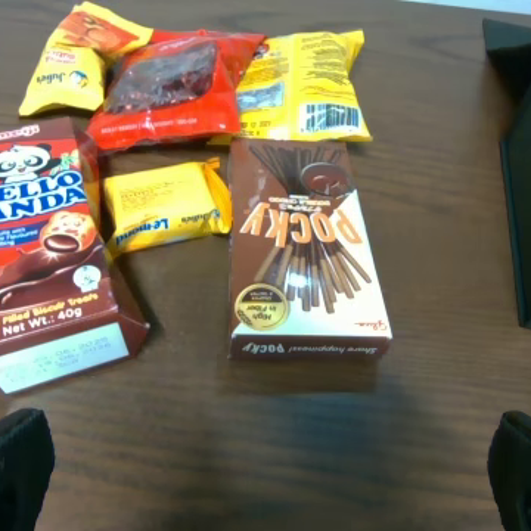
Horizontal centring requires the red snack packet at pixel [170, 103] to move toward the right.
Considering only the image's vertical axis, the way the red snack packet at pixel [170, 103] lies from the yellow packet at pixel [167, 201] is up.
